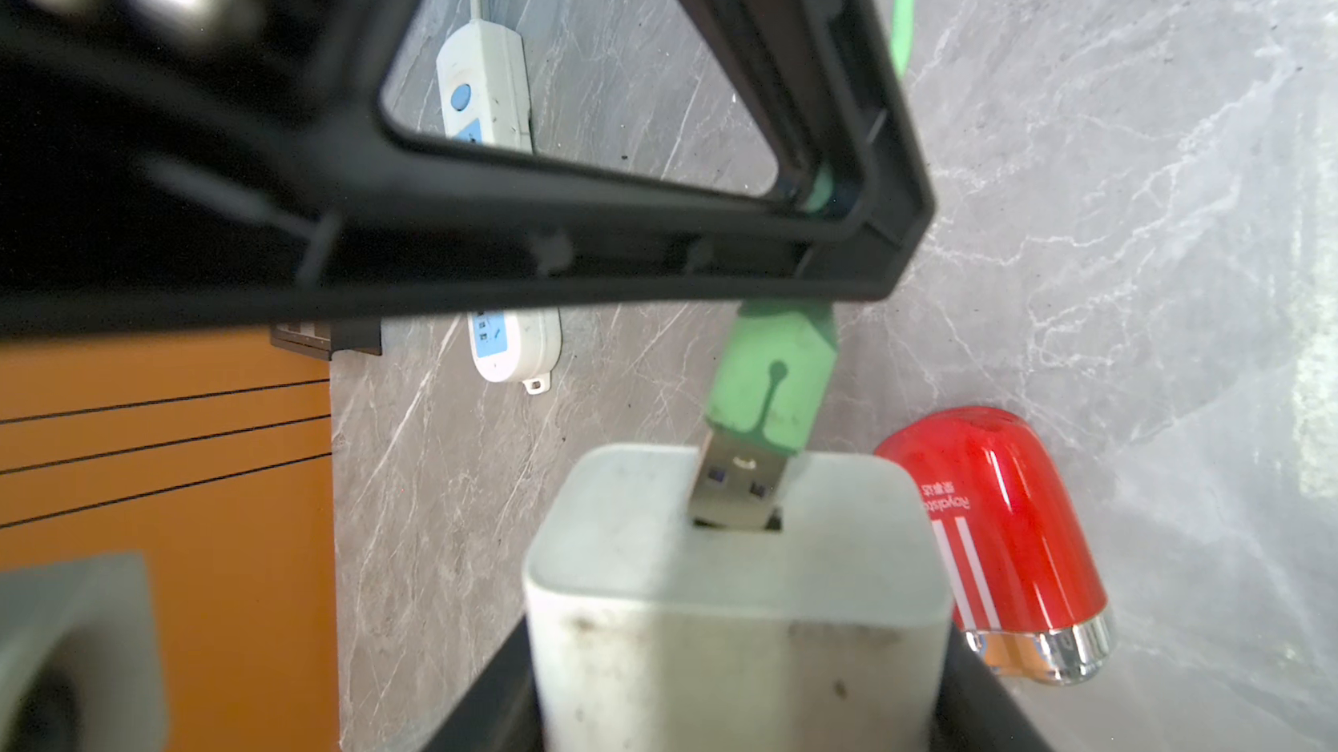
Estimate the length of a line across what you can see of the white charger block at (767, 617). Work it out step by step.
Physical size ≈ 5.1 cm
Edges: (528, 617), (951, 617)
Size in pixels = 951 − 528 = 423 px
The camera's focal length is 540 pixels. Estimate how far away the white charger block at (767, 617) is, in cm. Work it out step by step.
Depth = focal length × physical size / size in pixels = 540 × 5.1 / 423 = 6.5 cm
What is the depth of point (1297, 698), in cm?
13.6
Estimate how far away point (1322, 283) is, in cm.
13.1
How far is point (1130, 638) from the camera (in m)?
0.155
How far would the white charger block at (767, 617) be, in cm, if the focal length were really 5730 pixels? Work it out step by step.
Depth = focal length × physical size / size in pixels = 5730 × 5.1 / 423 = 69.1 cm
